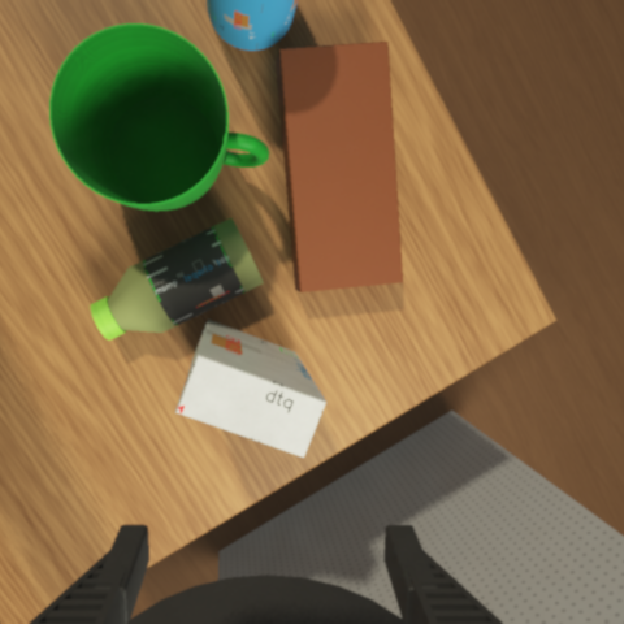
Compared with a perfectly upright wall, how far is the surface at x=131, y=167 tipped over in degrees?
around 90°
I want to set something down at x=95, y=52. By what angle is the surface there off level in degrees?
around 90°
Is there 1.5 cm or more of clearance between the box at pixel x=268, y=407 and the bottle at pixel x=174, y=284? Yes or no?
no
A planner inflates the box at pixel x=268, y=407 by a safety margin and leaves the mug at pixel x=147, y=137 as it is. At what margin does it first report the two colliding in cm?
around 8.5 cm
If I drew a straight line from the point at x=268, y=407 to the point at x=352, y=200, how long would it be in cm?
around 18.2 cm
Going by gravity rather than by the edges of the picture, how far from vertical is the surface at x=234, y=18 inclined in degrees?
around 0°
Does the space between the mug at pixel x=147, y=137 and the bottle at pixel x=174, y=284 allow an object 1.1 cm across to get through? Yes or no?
yes
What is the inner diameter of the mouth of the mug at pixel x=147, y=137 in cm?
around 9.7 cm
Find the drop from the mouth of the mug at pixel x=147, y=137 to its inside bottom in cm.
around 12.0 cm
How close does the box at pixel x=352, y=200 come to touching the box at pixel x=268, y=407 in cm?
around 4.8 cm
